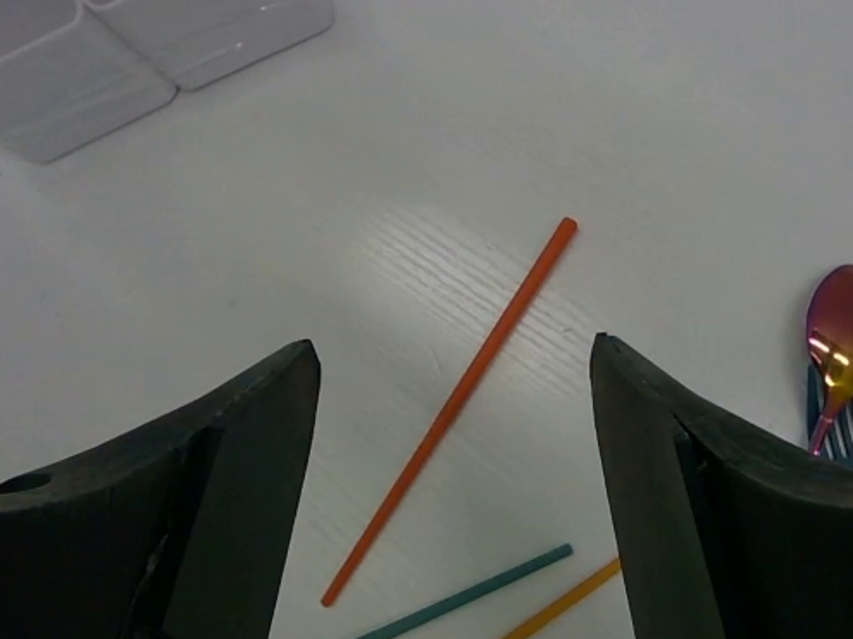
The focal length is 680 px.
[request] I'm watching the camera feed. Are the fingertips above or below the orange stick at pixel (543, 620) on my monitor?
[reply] Above
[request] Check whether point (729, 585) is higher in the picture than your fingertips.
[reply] No
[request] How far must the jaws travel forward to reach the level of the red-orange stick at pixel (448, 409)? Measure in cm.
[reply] 5.6
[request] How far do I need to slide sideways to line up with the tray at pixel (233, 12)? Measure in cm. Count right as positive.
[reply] -10.8
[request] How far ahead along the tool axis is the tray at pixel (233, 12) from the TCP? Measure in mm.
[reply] 216
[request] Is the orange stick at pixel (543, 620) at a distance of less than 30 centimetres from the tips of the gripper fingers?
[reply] Yes
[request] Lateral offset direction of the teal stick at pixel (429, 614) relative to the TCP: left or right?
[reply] left
